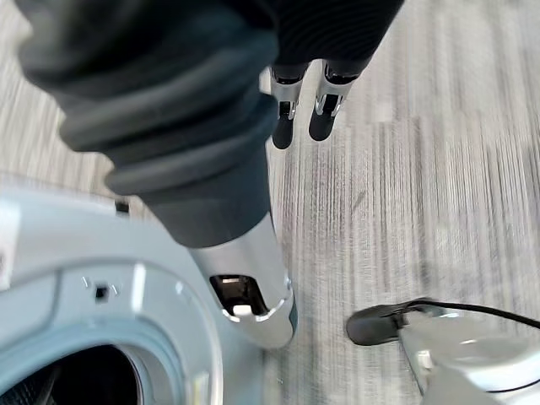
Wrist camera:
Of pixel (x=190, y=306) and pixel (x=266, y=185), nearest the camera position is pixel (x=266, y=185).
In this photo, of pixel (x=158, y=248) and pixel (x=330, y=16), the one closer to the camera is pixel (x=330, y=16).
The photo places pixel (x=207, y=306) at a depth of 40.2 cm.
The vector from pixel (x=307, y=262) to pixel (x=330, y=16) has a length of 56.3 cm.
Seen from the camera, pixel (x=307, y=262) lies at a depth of 60.4 cm.
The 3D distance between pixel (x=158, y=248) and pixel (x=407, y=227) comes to 48.4 cm.
